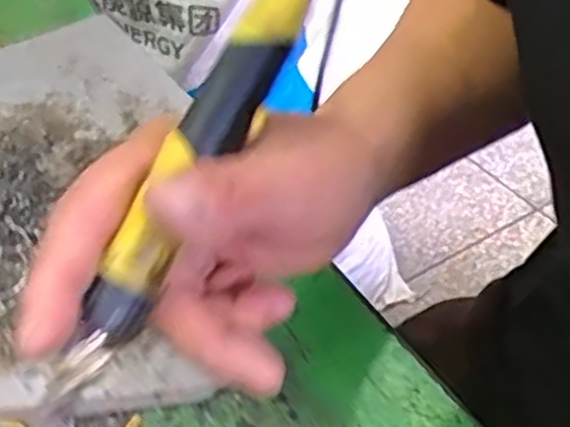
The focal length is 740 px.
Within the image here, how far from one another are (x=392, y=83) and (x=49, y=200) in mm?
174

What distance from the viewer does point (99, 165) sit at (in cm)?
20.8

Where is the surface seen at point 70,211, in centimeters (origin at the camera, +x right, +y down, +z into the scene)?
(-5.7, -0.1, 19.7)

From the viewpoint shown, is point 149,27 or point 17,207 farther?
point 149,27

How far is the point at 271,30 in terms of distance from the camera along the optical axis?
209 millimetres

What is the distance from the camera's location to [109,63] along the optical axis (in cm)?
42.1

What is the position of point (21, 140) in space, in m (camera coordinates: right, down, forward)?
(-0.137, -0.038, 0.380)

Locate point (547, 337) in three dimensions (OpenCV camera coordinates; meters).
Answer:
(0.100, 0.047, 0.285)

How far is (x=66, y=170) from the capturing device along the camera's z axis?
14.30 inches

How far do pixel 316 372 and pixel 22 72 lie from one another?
0.27 metres

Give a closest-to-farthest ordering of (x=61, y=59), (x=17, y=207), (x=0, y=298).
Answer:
(x=0, y=298) → (x=17, y=207) → (x=61, y=59)

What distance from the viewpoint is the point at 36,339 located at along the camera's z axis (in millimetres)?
179

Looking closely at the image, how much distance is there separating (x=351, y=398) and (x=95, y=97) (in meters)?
0.23

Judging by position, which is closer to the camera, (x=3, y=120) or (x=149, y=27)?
(x=3, y=120)

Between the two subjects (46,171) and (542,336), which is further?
(46,171)

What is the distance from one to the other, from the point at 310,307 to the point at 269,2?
0.13 meters

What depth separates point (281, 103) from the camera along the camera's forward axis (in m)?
0.80

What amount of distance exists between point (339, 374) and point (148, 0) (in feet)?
1.41

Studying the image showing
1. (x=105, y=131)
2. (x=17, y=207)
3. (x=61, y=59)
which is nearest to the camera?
(x=17, y=207)

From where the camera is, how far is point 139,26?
641 mm

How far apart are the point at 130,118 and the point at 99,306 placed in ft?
0.68

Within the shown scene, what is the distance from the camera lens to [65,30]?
1.484ft

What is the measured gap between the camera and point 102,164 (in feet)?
0.68
